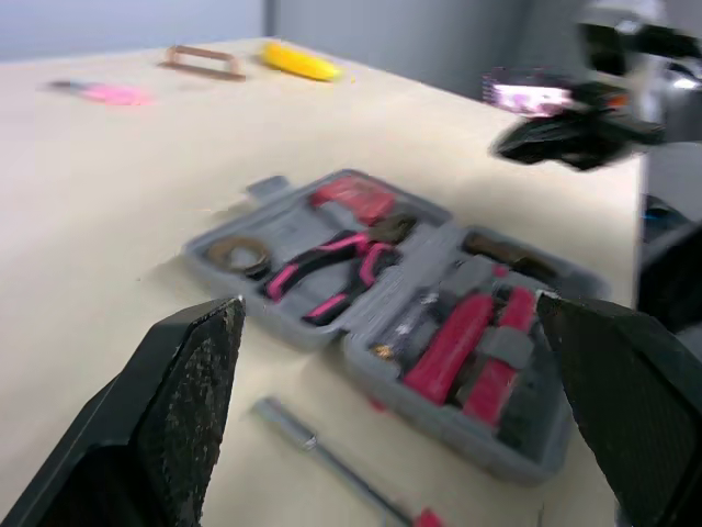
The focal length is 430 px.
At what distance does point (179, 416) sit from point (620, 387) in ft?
0.237

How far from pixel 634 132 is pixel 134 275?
0.334 meters

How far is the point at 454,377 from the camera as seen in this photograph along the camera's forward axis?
222mm

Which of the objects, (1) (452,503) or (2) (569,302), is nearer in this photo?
(2) (569,302)

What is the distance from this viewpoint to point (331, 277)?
279mm

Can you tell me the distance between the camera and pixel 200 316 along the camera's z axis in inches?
3.13

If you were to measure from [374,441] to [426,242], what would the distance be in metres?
0.162

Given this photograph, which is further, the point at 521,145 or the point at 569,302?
the point at 521,145

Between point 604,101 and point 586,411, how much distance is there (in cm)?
27.6

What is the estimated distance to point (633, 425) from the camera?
0.227 feet

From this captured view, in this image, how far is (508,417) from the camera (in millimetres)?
216

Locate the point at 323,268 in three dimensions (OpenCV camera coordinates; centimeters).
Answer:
(-1.9, 0.3, 28.4)

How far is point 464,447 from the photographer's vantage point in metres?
0.198

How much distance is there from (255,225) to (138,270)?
0.272 feet

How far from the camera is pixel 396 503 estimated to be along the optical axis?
0.181 metres

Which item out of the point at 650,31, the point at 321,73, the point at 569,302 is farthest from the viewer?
the point at 321,73

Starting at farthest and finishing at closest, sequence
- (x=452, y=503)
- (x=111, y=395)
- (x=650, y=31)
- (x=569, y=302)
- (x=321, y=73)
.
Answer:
(x=321, y=73)
(x=650, y=31)
(x=452, y=503)
(x=569, y=302)
(x=111, y=395)

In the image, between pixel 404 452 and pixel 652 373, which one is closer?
pixel 652 373

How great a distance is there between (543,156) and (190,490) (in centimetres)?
31.8

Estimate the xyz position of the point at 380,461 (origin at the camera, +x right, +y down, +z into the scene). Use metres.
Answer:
(0.012, 0.090, 0.195)

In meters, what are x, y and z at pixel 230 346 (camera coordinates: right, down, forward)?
(-0.026, 0.018, 0.093)

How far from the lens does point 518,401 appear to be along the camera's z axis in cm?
22.7

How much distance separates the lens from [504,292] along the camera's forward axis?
0.292 meters
